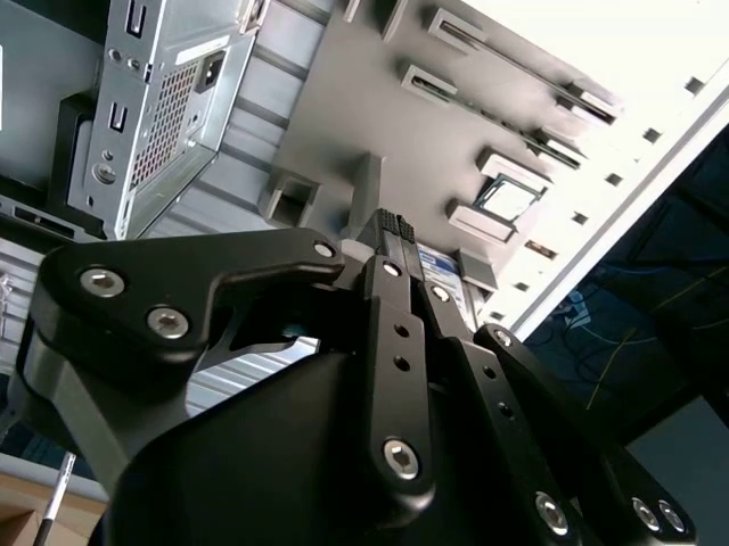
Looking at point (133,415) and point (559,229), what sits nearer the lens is point (133,415).
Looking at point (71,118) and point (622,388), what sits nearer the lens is point (71,118).
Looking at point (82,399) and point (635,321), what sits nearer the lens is point (82,399).
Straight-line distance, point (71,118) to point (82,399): 15.5 centimetres.
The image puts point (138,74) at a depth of 16.5 centimetres.
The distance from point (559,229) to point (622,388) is 152.7 centimetres.
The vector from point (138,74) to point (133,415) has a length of 14.4 centimetres.
